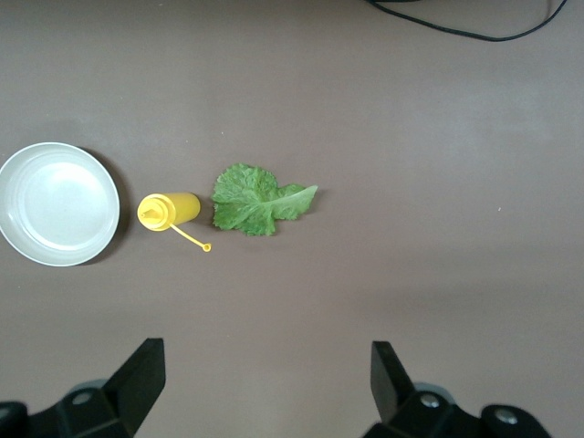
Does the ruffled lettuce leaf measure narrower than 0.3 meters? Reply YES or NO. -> YES
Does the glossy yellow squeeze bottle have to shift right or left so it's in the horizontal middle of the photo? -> right
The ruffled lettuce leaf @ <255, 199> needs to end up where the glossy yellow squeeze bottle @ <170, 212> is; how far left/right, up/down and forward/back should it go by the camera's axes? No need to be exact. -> left: 0.10 meters, down: 0.02 meters and back: 0.12 meters
